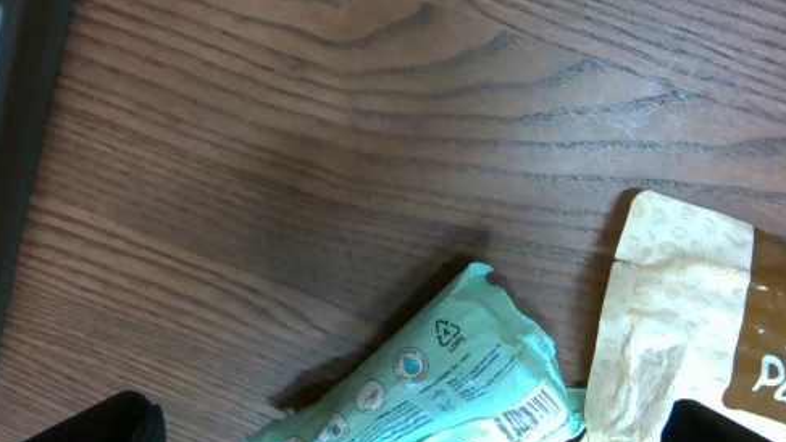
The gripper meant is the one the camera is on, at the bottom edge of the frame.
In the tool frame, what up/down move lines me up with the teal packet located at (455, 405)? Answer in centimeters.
The up/down offset of the teal packet located at (455, 405) from the tool axis, in the gripper's frame, is 7.0 cm down.
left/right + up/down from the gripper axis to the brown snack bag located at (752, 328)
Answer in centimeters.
It's 11.6 cm to the right and 3.1 cm down.
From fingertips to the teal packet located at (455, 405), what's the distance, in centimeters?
Something like 10.6 cm.
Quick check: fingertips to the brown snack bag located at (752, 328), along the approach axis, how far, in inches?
I'd say 2.8 in.
